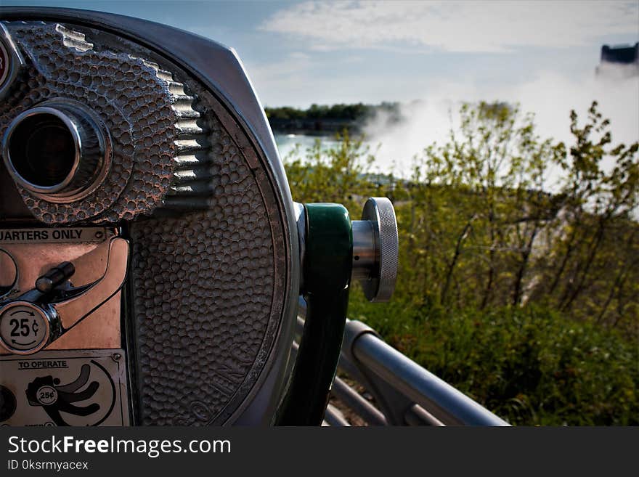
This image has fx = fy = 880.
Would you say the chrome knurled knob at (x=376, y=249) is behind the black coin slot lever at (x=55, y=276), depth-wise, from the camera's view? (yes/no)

Yes

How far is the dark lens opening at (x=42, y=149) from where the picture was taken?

47.9 cm

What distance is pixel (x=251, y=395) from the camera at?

53.6 cm

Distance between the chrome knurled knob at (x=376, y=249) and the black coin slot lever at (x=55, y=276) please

20.5 cm

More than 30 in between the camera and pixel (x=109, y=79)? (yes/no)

No

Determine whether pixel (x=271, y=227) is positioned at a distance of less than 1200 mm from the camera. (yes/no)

Yes

